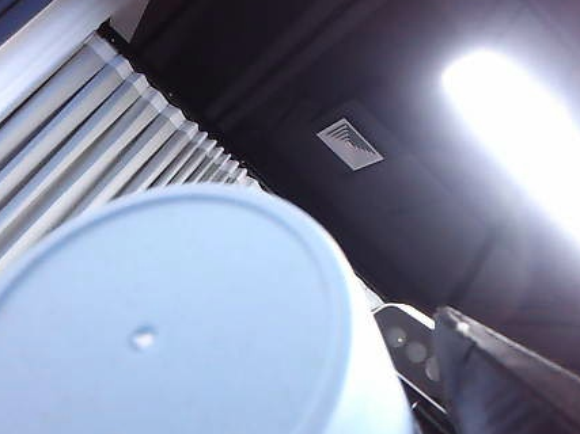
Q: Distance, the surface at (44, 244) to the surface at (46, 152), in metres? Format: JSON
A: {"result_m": 2.713}
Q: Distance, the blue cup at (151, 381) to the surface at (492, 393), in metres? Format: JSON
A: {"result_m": 0.056}
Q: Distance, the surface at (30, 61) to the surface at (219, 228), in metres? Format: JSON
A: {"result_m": 2.711}
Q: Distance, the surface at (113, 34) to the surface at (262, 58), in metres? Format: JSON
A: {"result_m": 0.738}
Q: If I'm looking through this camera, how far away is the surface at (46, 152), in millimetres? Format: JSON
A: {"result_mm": 2597}
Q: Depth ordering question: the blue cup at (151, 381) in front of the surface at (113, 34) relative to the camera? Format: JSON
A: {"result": true}
